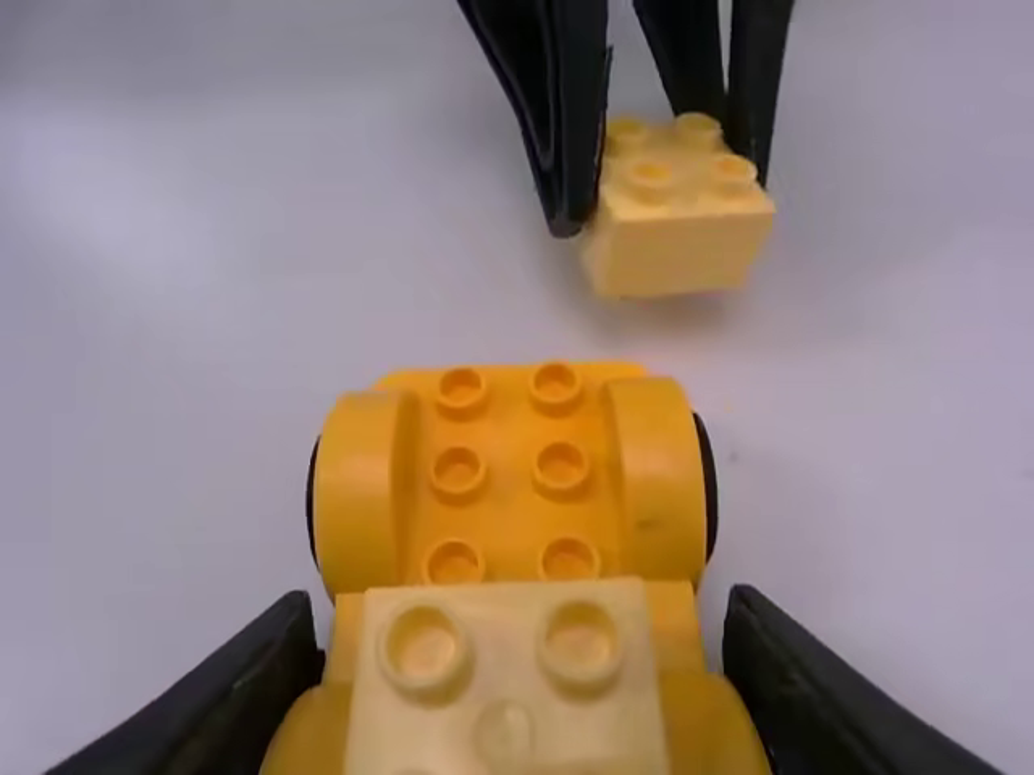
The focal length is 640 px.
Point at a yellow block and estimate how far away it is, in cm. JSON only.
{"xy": [551, 472], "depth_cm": 10.0}
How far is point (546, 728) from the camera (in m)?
0.06
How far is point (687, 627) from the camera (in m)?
0.08
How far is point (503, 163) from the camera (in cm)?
18.9
